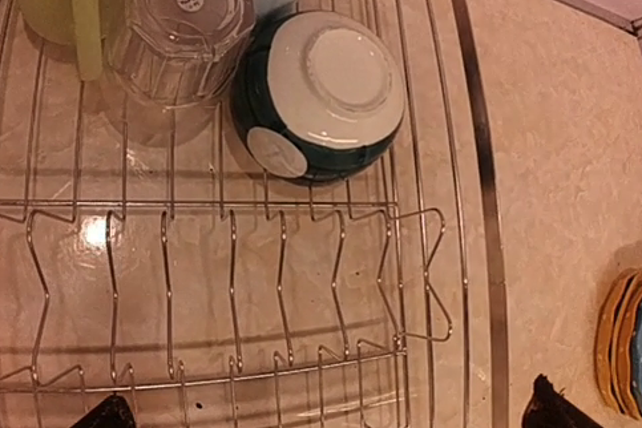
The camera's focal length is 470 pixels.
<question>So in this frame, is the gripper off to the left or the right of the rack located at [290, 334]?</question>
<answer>right</answer>
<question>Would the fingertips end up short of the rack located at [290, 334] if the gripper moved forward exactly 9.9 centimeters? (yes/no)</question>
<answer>Yes.</answer>
